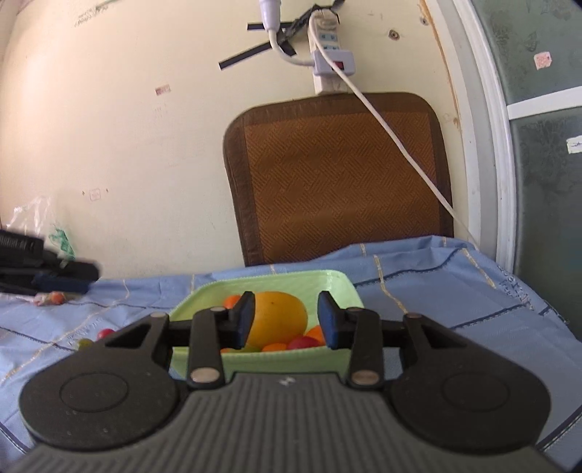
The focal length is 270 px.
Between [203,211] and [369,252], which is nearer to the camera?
[369,252]

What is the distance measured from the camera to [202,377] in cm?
5.4

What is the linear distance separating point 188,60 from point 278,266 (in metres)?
0.416

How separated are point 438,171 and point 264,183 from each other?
1.008 feet

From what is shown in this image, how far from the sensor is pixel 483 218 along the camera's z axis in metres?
0.396

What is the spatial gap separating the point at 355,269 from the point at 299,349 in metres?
0.251

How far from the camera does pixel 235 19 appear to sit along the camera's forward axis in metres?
0.399

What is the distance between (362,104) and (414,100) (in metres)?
0.103

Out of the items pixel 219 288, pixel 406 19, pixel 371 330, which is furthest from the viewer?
pixel 406 19

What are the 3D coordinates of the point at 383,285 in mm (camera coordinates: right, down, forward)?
(139, 73, 358)

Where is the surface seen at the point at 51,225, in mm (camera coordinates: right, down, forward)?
(-534, -16, 453)

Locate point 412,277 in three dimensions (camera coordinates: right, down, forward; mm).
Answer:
(185, 65, 359)

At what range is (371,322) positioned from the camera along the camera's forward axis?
0.086 meters

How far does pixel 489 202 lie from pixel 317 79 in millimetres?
366

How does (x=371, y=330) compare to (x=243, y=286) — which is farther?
(x=243, y=286)

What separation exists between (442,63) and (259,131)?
0.392m

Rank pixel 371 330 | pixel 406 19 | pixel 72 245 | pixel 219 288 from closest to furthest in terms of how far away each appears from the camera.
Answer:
pixel 371 330
pixel 219 288
pixel 406 19
pixel 72 245

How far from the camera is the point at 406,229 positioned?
1.429 feet

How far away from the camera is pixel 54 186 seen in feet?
1.563

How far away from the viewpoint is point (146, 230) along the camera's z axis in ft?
1.582

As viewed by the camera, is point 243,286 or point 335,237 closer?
point 243,286

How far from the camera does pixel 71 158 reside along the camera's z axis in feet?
1.518

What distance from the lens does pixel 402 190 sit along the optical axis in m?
0.424
